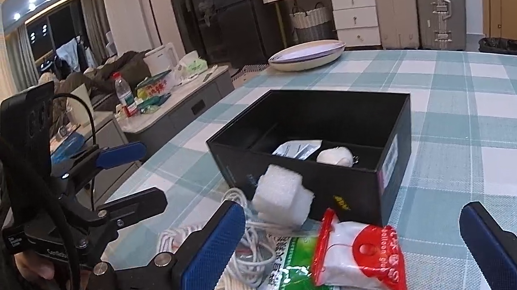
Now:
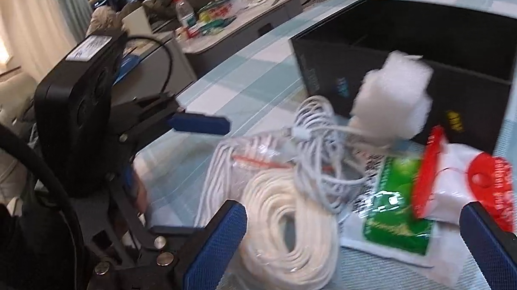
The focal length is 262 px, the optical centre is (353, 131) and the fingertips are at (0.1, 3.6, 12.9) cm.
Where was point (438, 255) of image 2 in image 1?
out of view
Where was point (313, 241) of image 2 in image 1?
out of view
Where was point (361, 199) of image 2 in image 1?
[274, 274]
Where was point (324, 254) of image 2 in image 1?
out of view
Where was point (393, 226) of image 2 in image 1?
out of view
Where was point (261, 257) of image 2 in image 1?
out of view
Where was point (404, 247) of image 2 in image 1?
out of view
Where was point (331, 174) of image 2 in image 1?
[250, 255]
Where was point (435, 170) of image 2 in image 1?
[326, 247]
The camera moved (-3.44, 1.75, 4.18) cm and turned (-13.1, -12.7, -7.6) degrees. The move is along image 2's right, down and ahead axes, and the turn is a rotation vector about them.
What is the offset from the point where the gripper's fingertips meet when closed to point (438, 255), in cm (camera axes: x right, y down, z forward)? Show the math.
In image 1: out of view, so can't triangulate
Depth ≈ 13.5 cm
Right of the camera ≈ 5.0 cm
Down from the camera ≈ 7.2 cm
From the fingertips = (right, down, depth) - fingertips = (5.0, 7.2, 13.5) - (0.1, 3.6, 12.9) = (4.9, 3.6, 0.6) cm
If I closed now, would that point be between the fingertips? no
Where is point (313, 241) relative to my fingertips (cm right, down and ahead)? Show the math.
In image 1: out of view, so can't triangulate
Depth ≈ 13.0 cm
Right of the camera ≈ -2.1 cm
Down from the camera ≈ 5.9 cm
From the fingertips = (right, down, depth) - fingertips = (-2.1, 5.9, 13.0) - (0.1, 3.6, 12.9) = (-2.2, 2.3, 0.1) cm
If I closed now, would that point be between the fingertips? no
